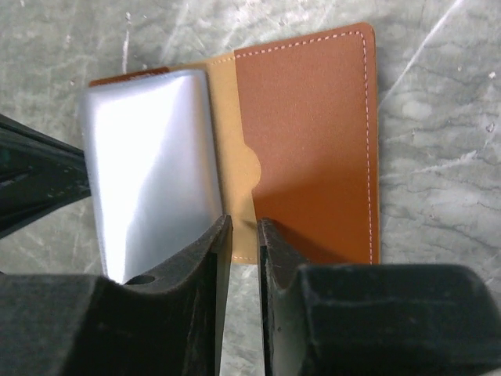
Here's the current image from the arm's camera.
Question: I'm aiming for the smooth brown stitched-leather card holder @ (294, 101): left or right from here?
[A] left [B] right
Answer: B

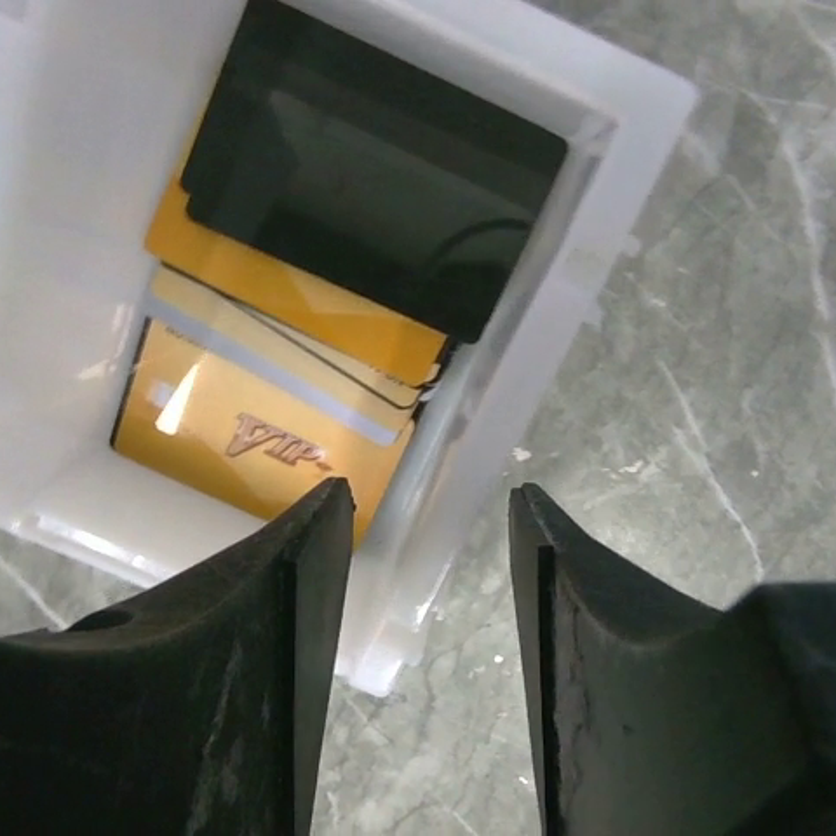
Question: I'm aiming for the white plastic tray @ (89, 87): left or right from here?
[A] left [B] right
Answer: A

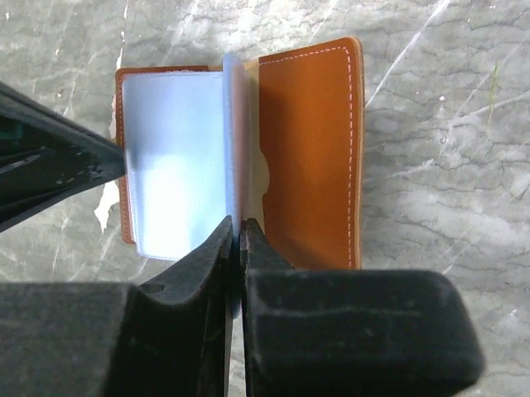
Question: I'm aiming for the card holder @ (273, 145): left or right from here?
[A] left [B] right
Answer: B

